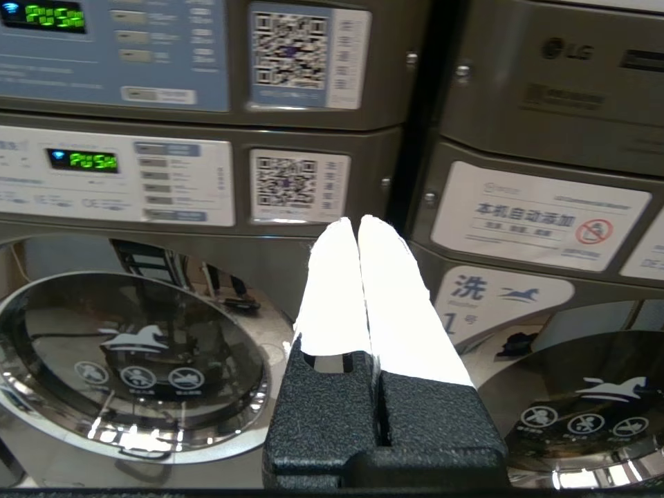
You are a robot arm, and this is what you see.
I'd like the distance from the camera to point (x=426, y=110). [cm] Approx. 47.1 centimeters
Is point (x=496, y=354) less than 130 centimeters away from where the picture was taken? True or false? True
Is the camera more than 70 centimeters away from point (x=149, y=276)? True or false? False
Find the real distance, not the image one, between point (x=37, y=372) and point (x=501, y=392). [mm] Approx. 724 millimeters
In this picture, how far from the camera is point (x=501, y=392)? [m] Approx. 0.683 meters
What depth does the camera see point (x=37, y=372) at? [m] Approx. 0.707 meters
